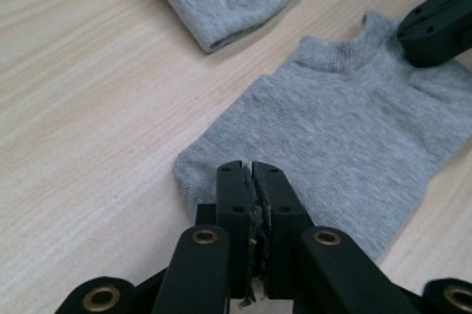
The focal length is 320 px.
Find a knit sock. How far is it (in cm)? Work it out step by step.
Location: (356, 119)
Endpoints: (253, 83), (414, 206)
Span in pixels = √((414 - 253)² + (206 - 83)²) = 203 px
Real span ≈ 8.3 cm
Depth = focal length × real span / span in pixels = 320 × 8.3 / 203 = 13.1 cm
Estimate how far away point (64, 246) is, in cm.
10.6
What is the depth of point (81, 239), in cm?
10.7
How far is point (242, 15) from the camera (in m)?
0.154
